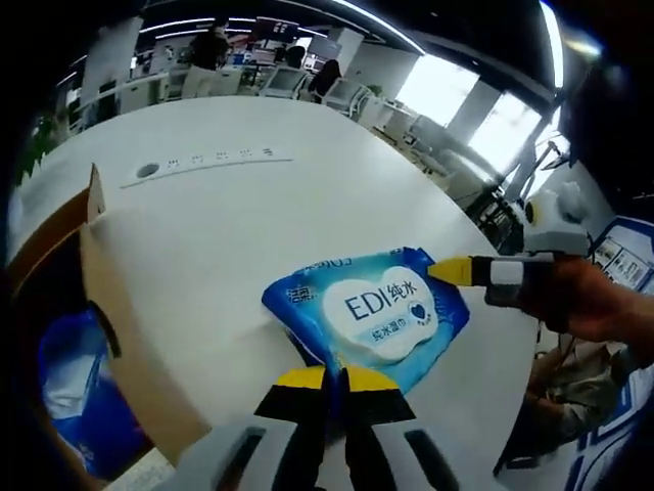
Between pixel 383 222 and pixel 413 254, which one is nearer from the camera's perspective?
pixel 413 254

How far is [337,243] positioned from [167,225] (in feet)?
0.650

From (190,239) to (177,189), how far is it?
97mm

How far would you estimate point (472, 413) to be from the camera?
0.166 m

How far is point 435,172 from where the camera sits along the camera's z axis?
87.34 inches

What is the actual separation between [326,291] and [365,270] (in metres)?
0.040

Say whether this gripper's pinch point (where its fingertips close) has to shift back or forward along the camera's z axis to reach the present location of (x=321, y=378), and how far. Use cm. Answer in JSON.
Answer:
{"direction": "back", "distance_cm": 3.1}

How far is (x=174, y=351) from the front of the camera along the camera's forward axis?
0.387ft

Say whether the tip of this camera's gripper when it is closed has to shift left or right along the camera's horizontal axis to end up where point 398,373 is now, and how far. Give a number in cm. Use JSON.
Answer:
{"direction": "right", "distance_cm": 4.1}

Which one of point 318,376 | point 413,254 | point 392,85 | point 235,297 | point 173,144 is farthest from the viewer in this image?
point 392,85

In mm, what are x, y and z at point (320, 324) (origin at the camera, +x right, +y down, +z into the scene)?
(-10, 34, 121)

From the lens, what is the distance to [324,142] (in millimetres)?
446

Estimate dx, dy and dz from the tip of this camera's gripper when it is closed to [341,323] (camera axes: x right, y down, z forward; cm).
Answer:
(0.6, -1.6, 0.2)

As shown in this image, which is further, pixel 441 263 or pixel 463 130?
pixel 463 130

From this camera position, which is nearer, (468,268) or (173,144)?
(468,268)

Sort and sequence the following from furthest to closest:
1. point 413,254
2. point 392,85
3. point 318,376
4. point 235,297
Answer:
point 392,85 > point 413,254 > point 235,297 > point 318,376

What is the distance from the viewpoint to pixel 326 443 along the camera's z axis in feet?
0.387

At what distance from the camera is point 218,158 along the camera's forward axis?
0.902ft

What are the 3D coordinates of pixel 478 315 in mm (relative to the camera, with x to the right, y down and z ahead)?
(217, 76, 271)

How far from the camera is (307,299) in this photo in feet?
0.422

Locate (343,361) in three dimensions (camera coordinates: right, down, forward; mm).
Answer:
(4, 54, 114)

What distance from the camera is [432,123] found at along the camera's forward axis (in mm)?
2962

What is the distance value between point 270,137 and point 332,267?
0.373 m

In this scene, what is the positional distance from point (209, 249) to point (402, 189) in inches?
15.21

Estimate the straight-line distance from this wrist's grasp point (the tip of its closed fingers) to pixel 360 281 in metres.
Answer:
0.052

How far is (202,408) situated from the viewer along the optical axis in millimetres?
103
